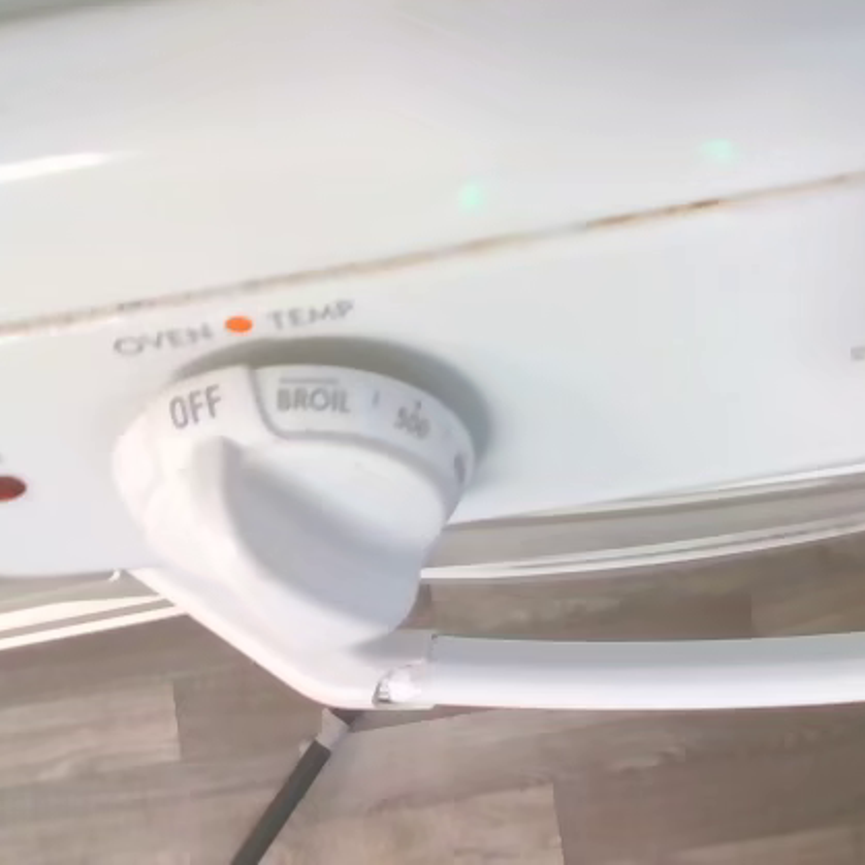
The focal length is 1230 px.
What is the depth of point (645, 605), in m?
1.076
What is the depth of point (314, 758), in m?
1.050
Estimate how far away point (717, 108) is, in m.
0.173
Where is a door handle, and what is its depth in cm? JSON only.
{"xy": [789, 659], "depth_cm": 30.0}
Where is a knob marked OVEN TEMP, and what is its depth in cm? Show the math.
Pixel: (283, 515)
Edges: (128, 427), (432, 551)
Apparent size = √((432 - 128)² + (551 - 427)²) = 328 px
Physical size ≈ 5.6 cm
Depth = focal length × physical size / apparent size = 1230 × 5.6 / 328 = 21.0 cm
